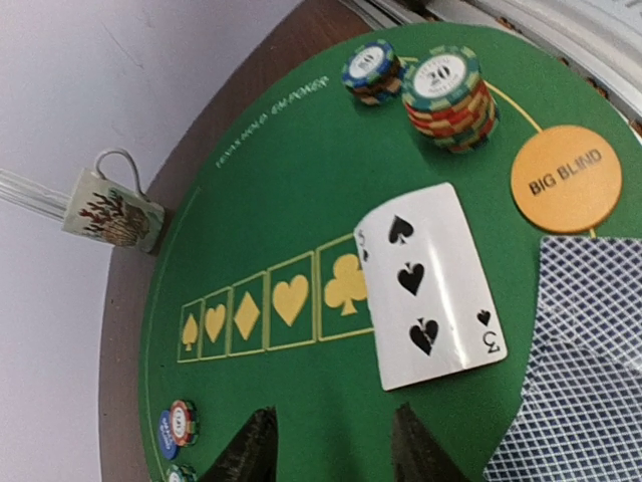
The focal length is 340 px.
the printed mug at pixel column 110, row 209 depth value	376 millimeters
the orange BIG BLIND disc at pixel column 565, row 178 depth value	111 millimeters
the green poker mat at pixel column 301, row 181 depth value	234 millimeters
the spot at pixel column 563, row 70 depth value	122 millimeters
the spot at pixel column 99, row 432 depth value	450 millimeters
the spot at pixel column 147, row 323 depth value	366 millimeters
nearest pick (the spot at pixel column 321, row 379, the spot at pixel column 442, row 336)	the spot at pixel column 442, row 336
